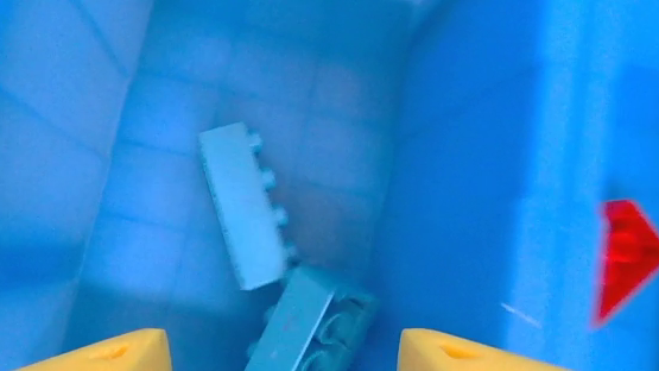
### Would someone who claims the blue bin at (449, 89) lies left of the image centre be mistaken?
yes

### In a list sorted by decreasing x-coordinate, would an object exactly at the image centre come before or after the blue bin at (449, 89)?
after

